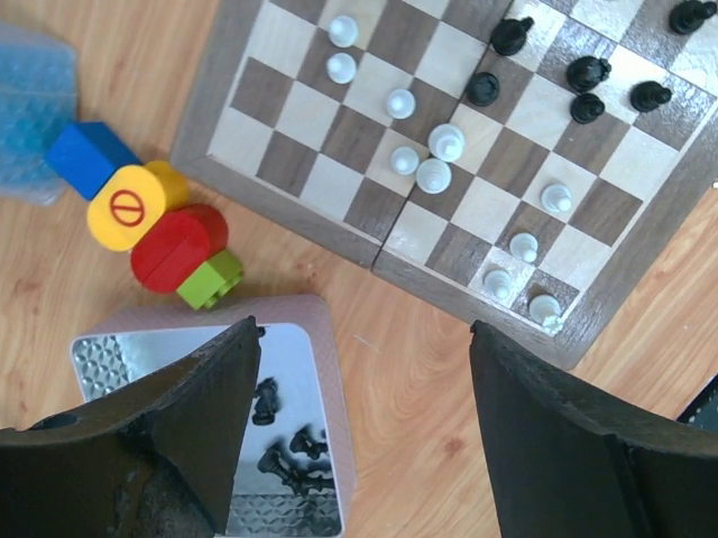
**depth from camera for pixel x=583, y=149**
26.4 centimeters

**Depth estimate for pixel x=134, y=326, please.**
32.3 centimeters

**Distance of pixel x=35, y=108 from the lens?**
29.5 centimeters

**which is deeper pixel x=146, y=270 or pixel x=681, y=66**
pixel x=146, y=270

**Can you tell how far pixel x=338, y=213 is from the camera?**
29.6 centimeters

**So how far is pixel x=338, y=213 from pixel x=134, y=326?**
15.7 centimeters

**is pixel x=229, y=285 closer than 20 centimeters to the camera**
no

